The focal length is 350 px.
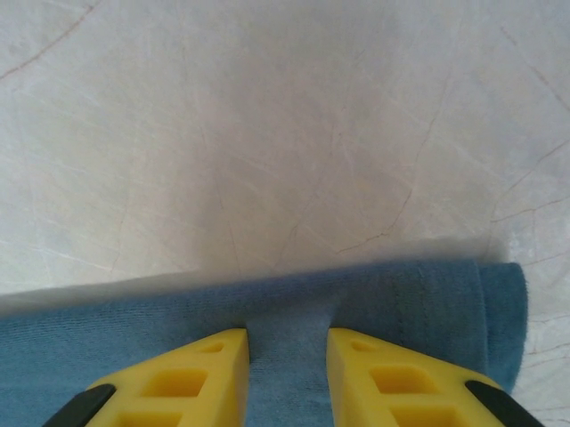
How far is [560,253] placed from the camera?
0.079 m

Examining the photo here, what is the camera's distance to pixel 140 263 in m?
0.089

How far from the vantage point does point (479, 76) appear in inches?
2.61

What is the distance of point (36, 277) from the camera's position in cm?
9.4

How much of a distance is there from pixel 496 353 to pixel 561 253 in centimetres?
2.8

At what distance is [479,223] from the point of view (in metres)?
0.077

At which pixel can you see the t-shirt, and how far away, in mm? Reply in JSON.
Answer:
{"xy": [383, 311], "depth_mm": 84}

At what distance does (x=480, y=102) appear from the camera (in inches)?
2.68

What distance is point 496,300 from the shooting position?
3.16 inches

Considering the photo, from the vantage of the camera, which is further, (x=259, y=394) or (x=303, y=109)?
(x=259, y=394)

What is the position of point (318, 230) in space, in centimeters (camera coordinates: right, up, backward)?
(0.9, -0.4, -8.1)

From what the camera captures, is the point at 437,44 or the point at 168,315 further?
the point at 168,315

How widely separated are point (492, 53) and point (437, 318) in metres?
0.057

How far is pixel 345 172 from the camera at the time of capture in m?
0.076

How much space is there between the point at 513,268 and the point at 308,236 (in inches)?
1.88

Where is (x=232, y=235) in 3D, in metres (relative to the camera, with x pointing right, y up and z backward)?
(-0.011, -0.005, -0.084)
